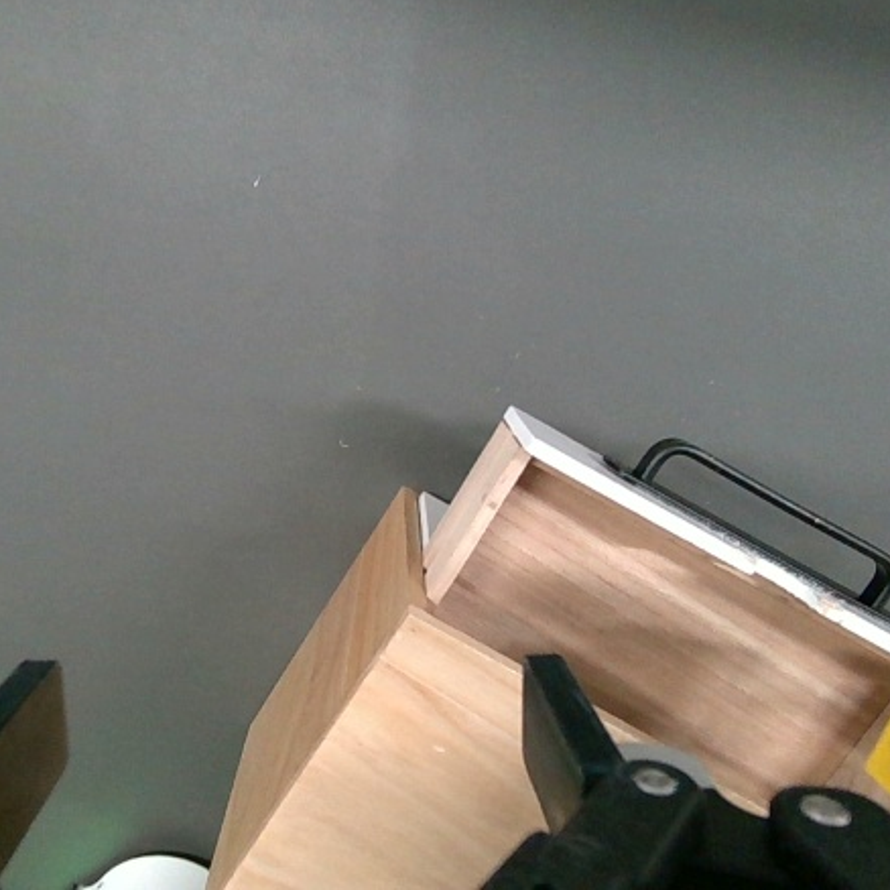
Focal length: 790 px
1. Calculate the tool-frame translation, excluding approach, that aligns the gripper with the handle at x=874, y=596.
right: 12.7 in, then down: 2.9 in
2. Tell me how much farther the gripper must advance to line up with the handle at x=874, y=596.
11.5 in
